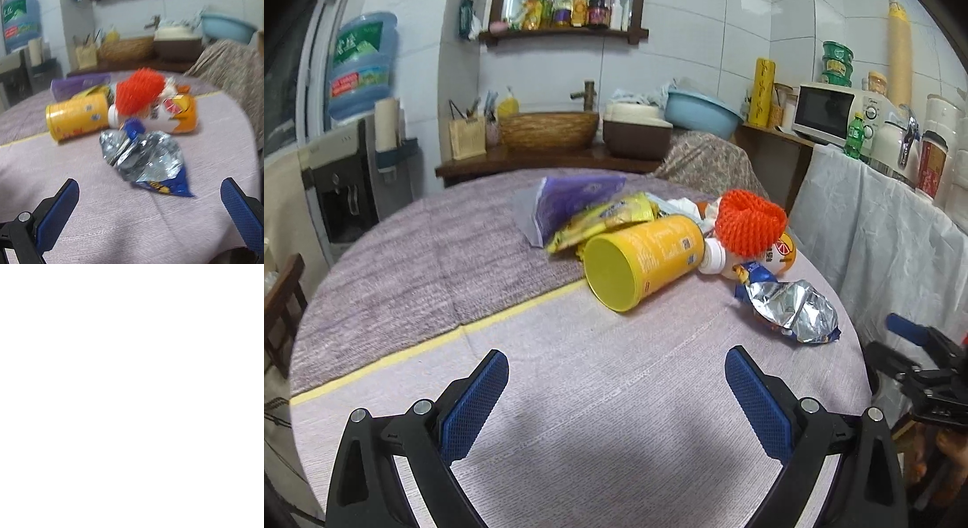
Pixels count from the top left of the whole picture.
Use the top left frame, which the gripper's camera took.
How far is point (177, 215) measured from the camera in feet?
0.526

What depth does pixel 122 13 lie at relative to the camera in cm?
113.1

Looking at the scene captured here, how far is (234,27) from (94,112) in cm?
82.8

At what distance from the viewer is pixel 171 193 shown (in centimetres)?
18.5

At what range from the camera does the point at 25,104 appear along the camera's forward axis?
1.889 ft

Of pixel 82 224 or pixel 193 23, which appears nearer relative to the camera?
pixel 82 224

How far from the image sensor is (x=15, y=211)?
0.182 meters

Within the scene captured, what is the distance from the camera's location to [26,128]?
390mm

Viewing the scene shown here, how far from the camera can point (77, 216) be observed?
0.176m

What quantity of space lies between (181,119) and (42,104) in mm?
470

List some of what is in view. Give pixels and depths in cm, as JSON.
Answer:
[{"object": "yellow cup", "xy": [78, 119], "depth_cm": 28.6}, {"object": "silver snack bag", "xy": [146, 159], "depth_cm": 18.7}]

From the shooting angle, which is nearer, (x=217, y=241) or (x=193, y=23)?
(x=217, y=241)

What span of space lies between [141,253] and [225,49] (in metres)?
0.856

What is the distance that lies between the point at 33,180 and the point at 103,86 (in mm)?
230

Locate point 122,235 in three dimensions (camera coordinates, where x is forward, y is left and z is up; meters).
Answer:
(0.151, 0.011, -0.100)

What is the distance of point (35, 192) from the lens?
0.691 feet

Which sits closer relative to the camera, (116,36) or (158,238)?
(158,238)

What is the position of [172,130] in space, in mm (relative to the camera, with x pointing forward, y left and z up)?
(260, -61, 3)
